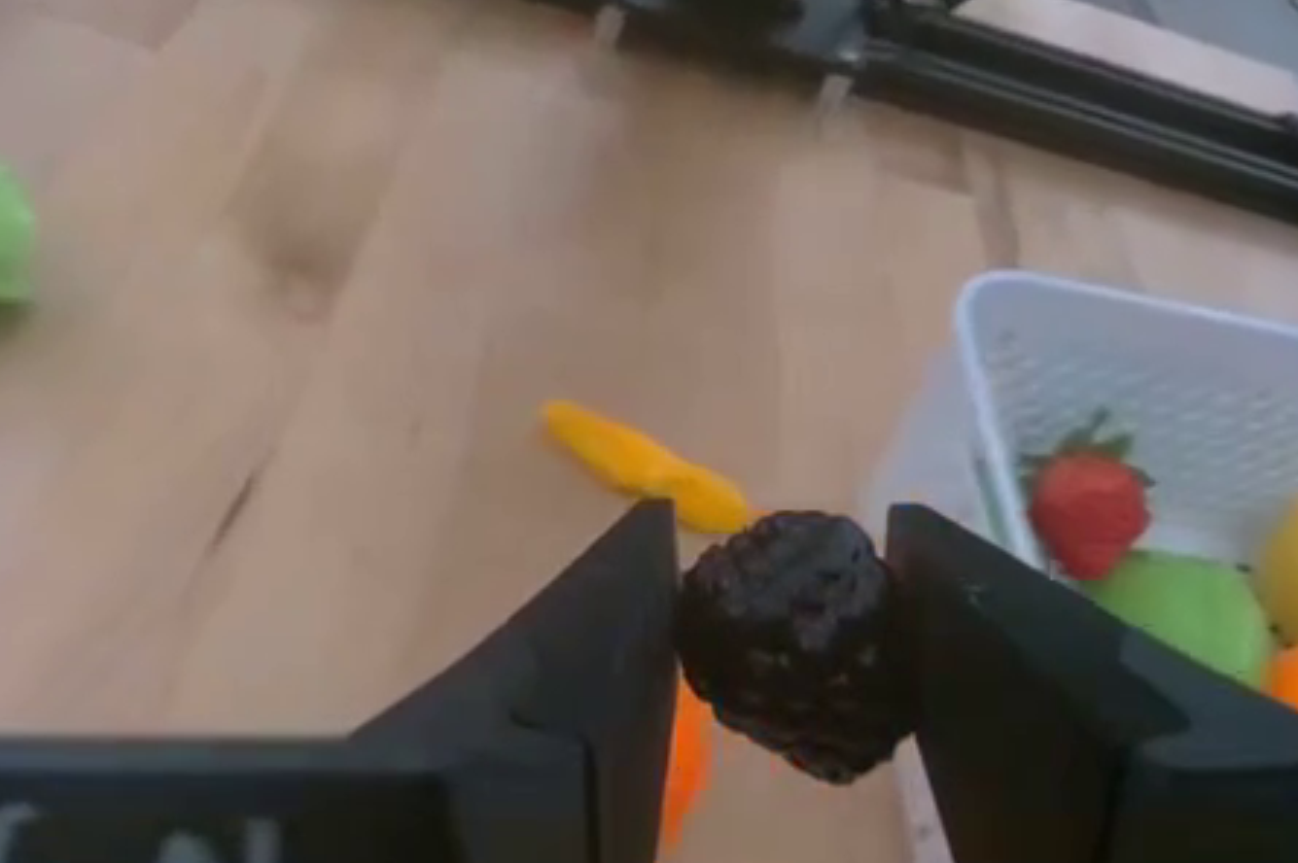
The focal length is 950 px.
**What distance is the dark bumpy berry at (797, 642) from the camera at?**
9.1 cm.

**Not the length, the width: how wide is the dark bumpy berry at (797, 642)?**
That'd be about 2.2 cm.

